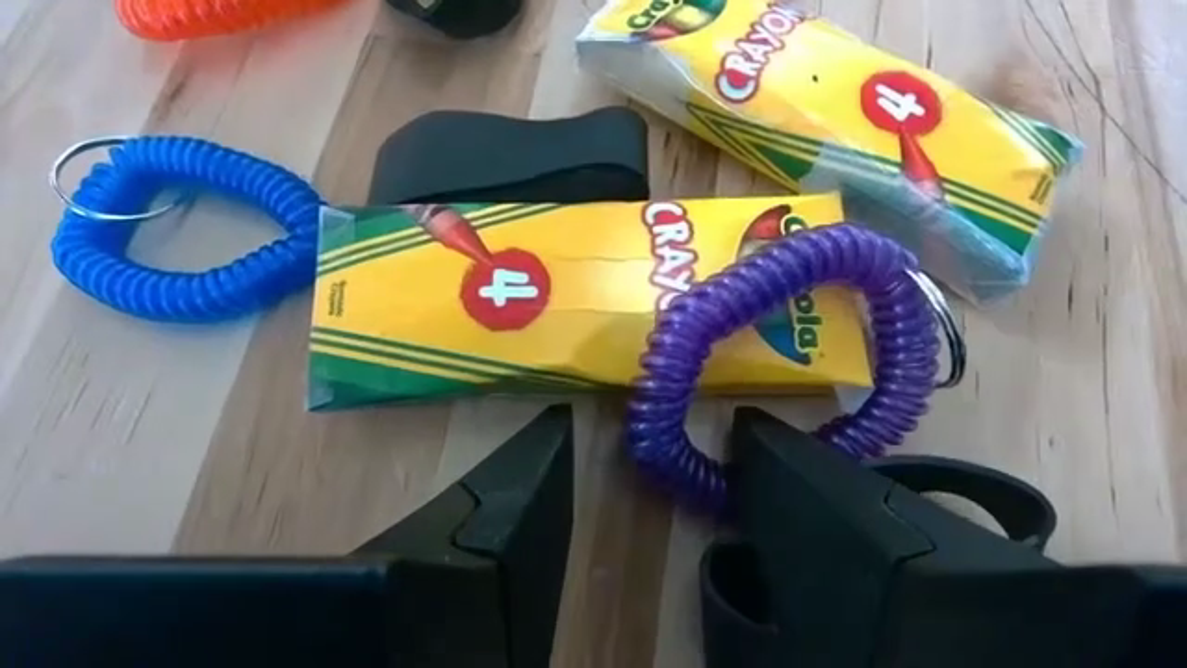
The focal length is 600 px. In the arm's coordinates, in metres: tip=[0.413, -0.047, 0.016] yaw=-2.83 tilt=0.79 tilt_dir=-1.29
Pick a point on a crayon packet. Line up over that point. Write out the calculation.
Crayon packet: at (557, 295)
Spot straight below the gripper: (653, 443)
Gap right in the image ≈ -0.018 m
Gap up in the image ≈ 0.019 m
Image right, in the arm's axes = (cos(yaw), sin(yaw)) = (cos(-2.83), sin(-2.83)) = (-0.952, -0.307)
Image up, in the arm's axes = (-sin(yaw), cos(yaw)) = (0.307, -0.952)
Move = gap right × image right + gap up × image up = -0.018 × (-0.952, -0.307) + 0.019 × (0.307, -0.952) = (0.023, -0.013) m
Target = tip + move = (0.413, -0.047) + (0.023, -0.013) = (0.436, -0.060) m
Length of the move = √(0.023² + (-0.013)²) = 0.026 m
Lined up to begin with (within 0.02 m)? 0.026 ≥ 0.02, so no
